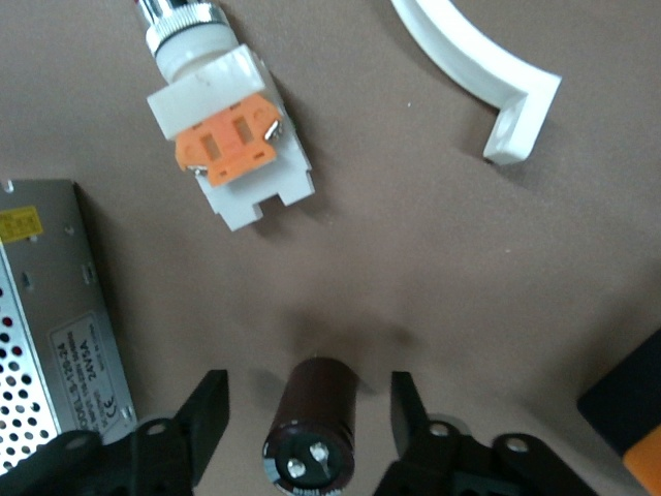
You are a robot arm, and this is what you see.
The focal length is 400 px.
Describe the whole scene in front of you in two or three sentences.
Several electrical-looking parts are spread out on a plain brownish surface, with two black gripper fingers reaching in from the bottom edge. A dark cylinder with two metal terminals sits between the fingers, and a metal power supply with a perforated side is on the left. A white part with an orange block and a curved white piece are toward the top, and a black and orange object is partly visible at the right edge.

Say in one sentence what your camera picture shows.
It shows a gripper with black fingers around a dark cylindrical component, with a metal power supply and other parts lying around it on a brownish surface.

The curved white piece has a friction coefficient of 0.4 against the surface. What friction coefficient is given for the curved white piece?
0.4

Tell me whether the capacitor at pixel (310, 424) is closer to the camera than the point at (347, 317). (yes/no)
yes

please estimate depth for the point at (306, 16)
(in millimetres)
139 mm

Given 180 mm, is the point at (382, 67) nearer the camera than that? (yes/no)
yes

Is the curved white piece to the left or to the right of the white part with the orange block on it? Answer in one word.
Right

